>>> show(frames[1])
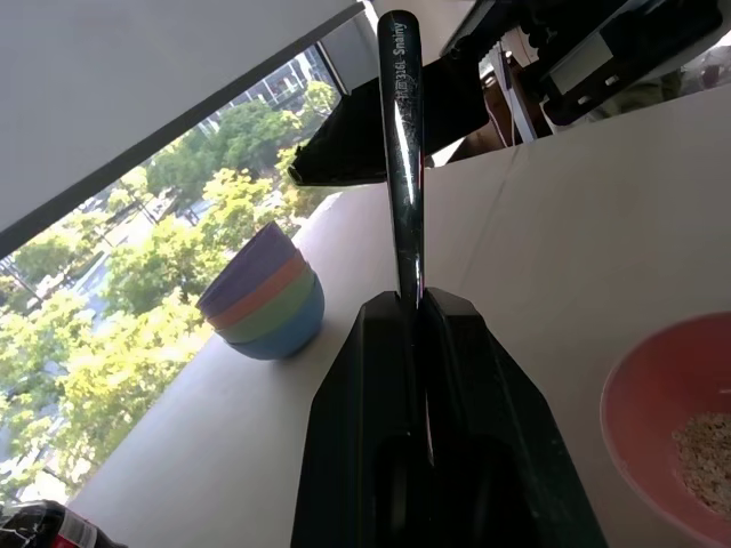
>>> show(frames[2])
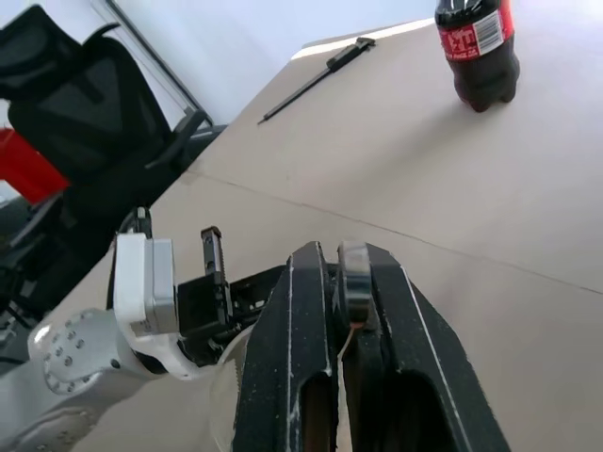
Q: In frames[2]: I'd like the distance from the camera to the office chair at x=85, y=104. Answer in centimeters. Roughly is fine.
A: 101
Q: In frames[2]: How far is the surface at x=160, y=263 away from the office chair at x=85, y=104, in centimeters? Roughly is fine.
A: 102
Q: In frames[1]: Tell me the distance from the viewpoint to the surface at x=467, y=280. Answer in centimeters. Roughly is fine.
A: 40
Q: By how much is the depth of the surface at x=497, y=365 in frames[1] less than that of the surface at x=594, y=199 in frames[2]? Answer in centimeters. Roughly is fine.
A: 18
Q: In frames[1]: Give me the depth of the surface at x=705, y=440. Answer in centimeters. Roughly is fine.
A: 22
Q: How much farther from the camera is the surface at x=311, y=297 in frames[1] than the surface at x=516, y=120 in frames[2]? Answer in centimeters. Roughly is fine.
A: 16
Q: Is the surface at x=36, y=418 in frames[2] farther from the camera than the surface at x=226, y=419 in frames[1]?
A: no
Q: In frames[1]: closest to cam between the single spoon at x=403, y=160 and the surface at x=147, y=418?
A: single spoon at x=403, y=160
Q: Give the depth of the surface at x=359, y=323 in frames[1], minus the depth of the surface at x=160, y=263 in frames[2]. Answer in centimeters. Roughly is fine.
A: -12
